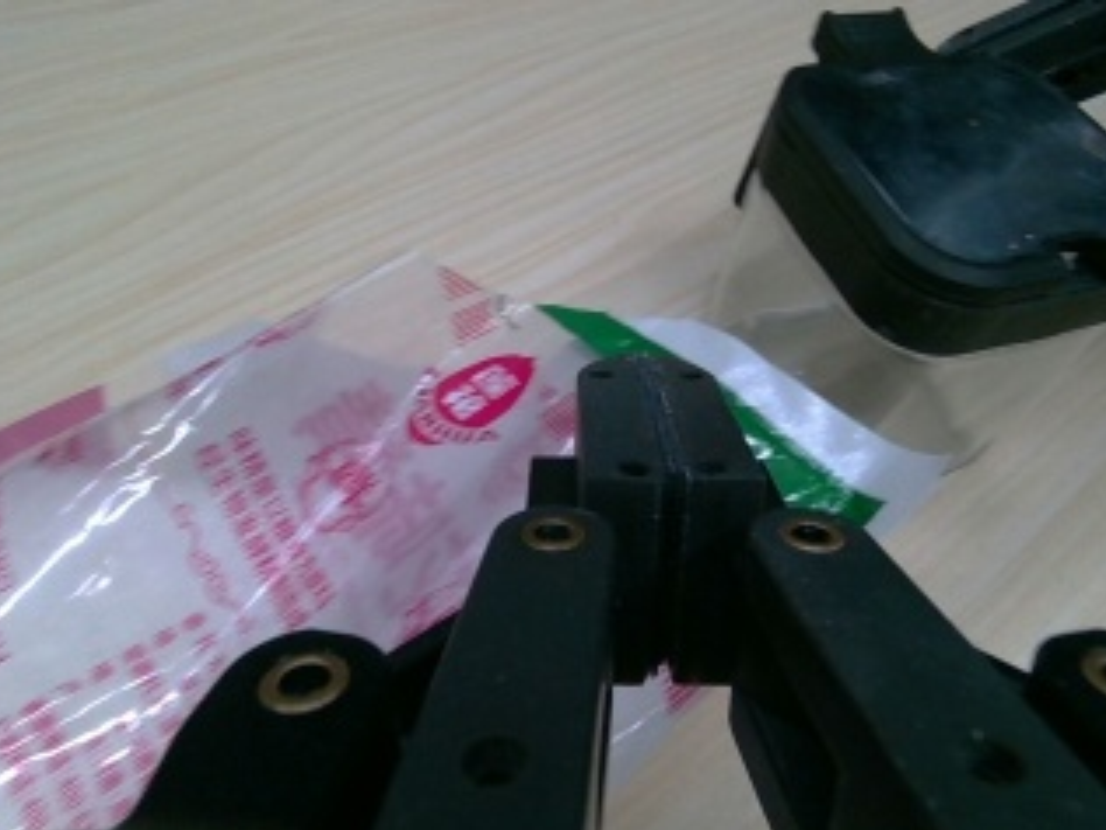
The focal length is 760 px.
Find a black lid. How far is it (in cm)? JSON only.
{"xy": [988, 222], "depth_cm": 14.3}
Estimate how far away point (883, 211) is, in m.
0.143
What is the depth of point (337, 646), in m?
0.062
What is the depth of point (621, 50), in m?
0.336
